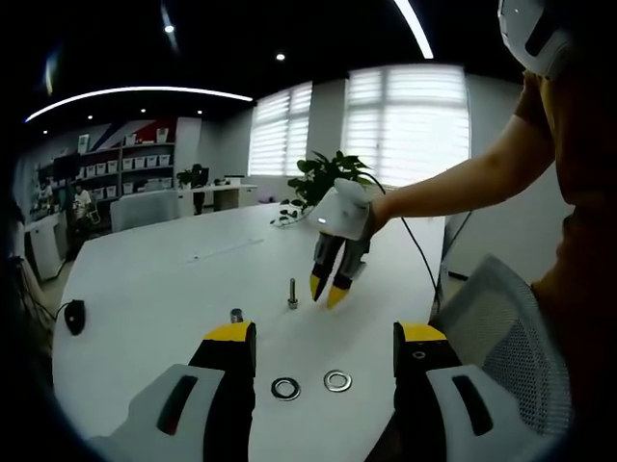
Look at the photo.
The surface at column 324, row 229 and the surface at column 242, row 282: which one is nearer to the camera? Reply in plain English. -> That would be the surface at column 324, row 229.
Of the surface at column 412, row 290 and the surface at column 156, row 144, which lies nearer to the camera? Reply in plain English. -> The surface at column 412, row 290 is the nearer one.
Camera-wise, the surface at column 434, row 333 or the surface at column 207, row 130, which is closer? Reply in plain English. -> The surface at column 434, row 333.
